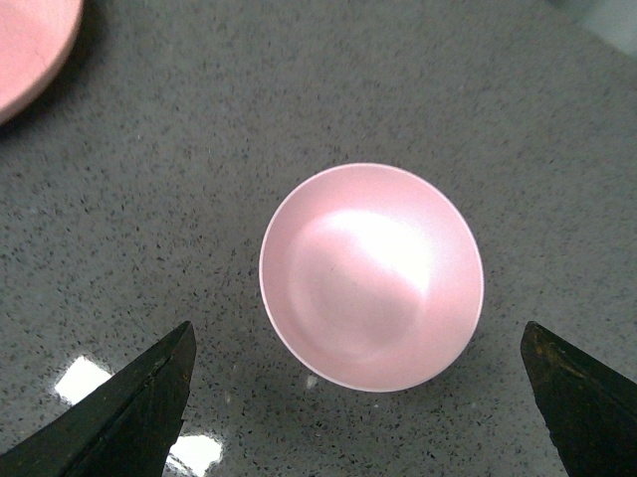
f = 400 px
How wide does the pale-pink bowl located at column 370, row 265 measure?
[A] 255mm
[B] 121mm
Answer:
[B] 121mm
